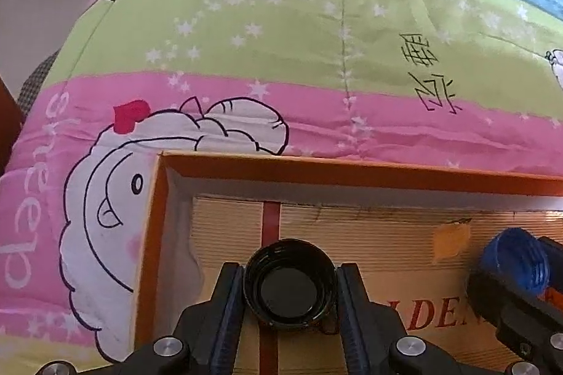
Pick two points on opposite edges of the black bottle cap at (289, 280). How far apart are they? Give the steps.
Actual size ≈ 3.0 cm
Edge pixels: (289, 239), (289, 329)
Apparent size = 329 - 239 = 90 px
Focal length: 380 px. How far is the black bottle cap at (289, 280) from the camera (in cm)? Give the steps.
Depth = focal length · actual size / apparent size = 380 · 3.0 / 90 = 12.7 cm
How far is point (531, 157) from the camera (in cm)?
17.7
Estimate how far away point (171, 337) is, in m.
0.08
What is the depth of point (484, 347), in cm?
12.6
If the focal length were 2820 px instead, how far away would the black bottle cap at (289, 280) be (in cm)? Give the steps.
Depth = focal length · actual size / apparent size = 2820 · 3.0 / 90 = 94.0 cm
